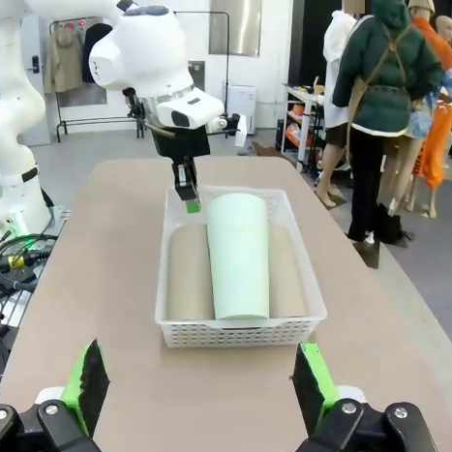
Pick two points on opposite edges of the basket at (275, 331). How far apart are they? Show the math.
True size: about 21.3 cm
Opposite edges: (160, 267), (312, 267)
Size in the image = 312 - 160 = 152 px
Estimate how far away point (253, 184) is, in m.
0.881
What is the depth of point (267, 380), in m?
0.415
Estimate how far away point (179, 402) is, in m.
0.392
